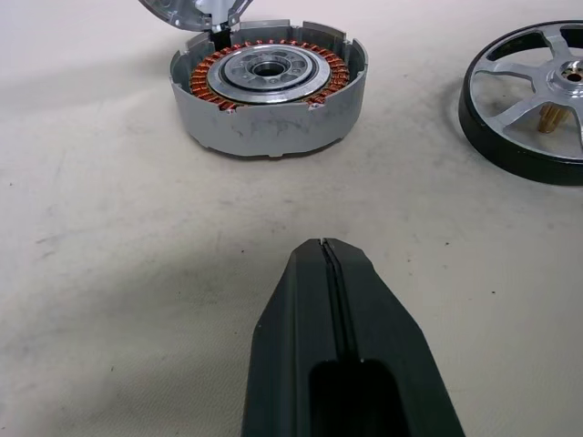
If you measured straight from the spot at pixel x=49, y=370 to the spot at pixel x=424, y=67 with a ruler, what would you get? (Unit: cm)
23.3 cm
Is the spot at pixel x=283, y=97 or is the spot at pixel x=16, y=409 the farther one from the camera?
the spot at pixel x=283, y=97
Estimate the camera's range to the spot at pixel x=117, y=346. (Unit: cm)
10.7 cm
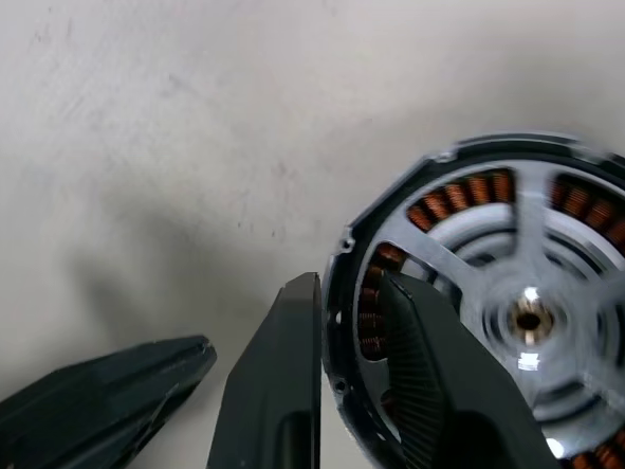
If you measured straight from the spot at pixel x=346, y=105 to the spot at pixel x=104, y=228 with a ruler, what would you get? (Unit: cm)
10.9 cm
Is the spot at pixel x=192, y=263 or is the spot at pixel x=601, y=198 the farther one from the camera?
the spot at pixel x=192, y=263
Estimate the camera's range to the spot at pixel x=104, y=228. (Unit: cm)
16.9 cm
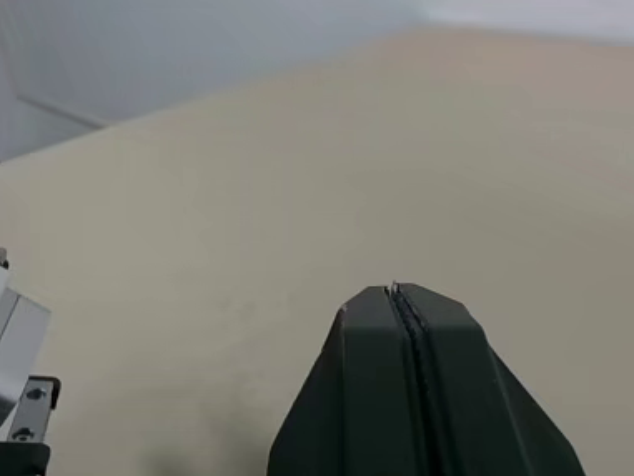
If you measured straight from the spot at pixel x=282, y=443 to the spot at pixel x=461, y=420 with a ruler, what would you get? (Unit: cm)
1.9 cm
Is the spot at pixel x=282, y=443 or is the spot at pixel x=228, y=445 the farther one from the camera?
the spot at pixel x=228, y=445
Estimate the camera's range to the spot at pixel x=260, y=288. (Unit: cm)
35.7 cm
